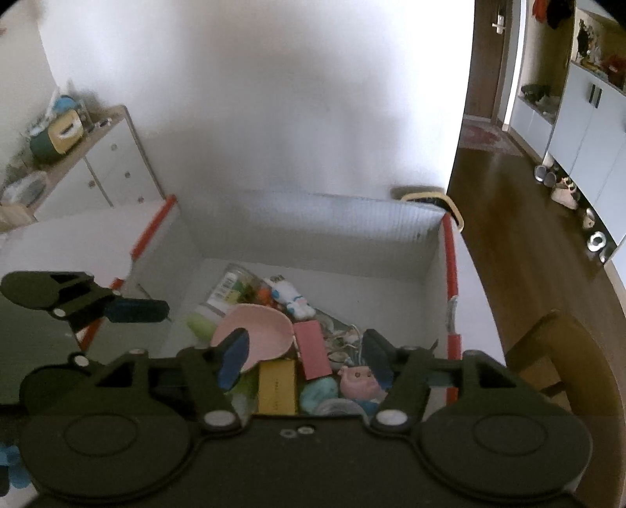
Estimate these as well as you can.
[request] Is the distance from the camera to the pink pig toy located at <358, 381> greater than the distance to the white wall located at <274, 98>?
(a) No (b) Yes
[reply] (a) No
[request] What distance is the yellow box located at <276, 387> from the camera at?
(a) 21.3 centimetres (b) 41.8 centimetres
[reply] (a) 21.3 centimetres
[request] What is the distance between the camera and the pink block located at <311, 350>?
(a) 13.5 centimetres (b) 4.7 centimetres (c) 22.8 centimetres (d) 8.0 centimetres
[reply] (c) 22.8 centimetres
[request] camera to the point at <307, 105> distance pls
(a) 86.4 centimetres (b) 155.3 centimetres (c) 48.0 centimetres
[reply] (a) 86.4 centimetres
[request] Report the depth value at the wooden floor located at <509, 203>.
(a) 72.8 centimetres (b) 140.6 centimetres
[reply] (b) 140.6 centimetres
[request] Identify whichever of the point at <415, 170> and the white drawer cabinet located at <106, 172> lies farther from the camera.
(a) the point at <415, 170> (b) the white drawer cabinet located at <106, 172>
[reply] (a) the point at <415, 170>
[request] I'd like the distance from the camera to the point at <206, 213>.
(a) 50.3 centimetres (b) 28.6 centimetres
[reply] (b) 28.6 centimetres
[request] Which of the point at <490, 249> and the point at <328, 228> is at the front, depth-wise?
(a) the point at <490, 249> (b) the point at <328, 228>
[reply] (b) the point at <328, 228>
